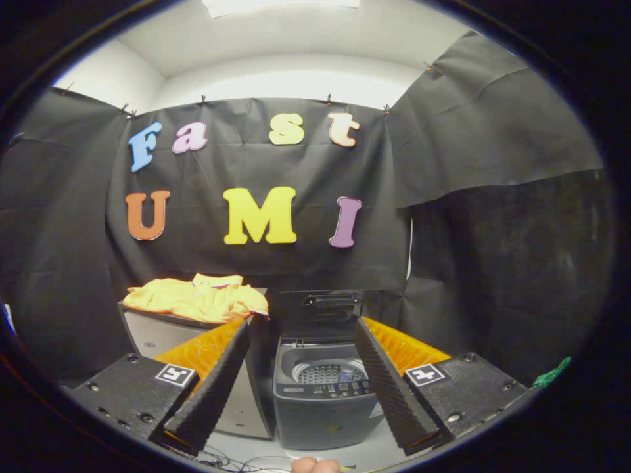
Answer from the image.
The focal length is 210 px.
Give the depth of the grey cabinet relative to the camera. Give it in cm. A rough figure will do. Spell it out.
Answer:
thirty-six centimetres
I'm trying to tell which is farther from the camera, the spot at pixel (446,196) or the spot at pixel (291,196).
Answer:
the spot at pixel (291,196)
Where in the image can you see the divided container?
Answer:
not in the image
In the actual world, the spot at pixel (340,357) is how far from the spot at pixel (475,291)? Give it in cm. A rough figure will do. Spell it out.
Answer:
fifty-nine centimetres
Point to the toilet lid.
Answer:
not visible
